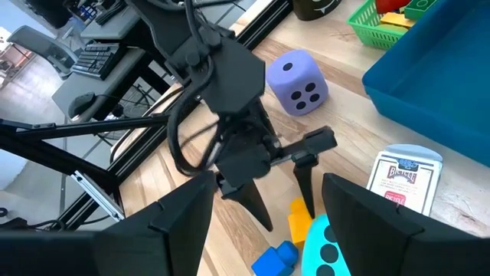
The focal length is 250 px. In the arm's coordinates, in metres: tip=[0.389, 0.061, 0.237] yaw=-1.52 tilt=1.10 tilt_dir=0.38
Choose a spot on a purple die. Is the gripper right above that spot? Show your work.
Purple die: pixel (297, 80)
Going straight down, the gripper lands at: (371, 268)
Gap right in the picture ≈ -0.023 m
Gap up in the picture ≈ 0.249 m
Picture right, in the arm's axes = (cos(yaw), sin(yaw)) = (cos(-1.52), sin(-1.52)) = (0.051, -0.999)
Picture up, in the arm's axes = (-sin(yaw), cos(yaw)) = (0.999, 0.051)
Move = gap right × picture right + gap up × picture up = -0.023 × (0.051, -0.999) + 0.249 × (0.999, 0.051) = (0.248, 0.036) m
Goal = tip + move = (0.389, 0.061) + (0.248, 0.036) = (0.637, 0.097) m
Length of the move = √(0.248² + 0.036²) = 0.251 m
Lined up (within 0.02 m)? 0.251 ≥ 0.02, so no
